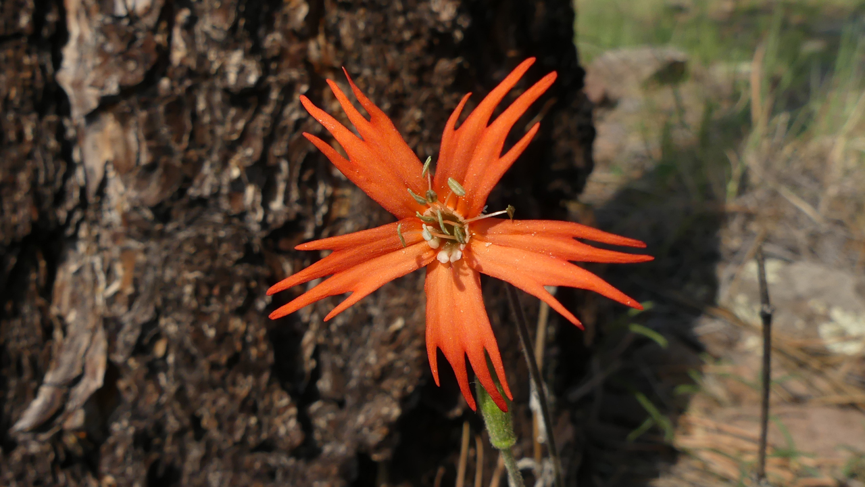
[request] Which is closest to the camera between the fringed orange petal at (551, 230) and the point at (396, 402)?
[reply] fringed orange petal at (551, 230)
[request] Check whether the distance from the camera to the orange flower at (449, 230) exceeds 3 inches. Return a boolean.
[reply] true
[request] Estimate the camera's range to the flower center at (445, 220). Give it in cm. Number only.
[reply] 9.2
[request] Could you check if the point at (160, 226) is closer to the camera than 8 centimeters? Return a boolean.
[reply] false
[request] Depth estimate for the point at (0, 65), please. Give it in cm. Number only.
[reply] 13.1
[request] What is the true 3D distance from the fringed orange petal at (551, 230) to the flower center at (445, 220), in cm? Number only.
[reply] 1.5
